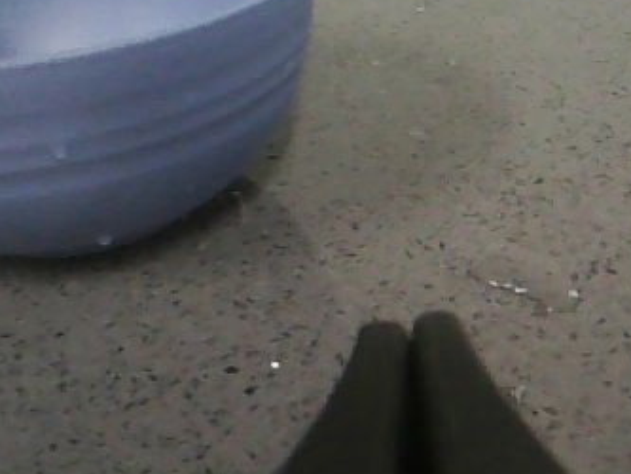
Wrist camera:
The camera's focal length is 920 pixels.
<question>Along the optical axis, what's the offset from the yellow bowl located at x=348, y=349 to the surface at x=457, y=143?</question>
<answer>I don't see the yellow bowl anywhere in the frame.</answer>
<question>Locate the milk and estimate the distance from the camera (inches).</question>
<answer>The camera can't see the milk from here.</answer>
<question>What's the camera depth reading for the surface at x=99, y=251?</question>
<answer>About 10.0 inches from the camera.</answer>
<question>Can you see a periwinkle ribbed bowl? True or false?</question>
<answer>True.</answer>
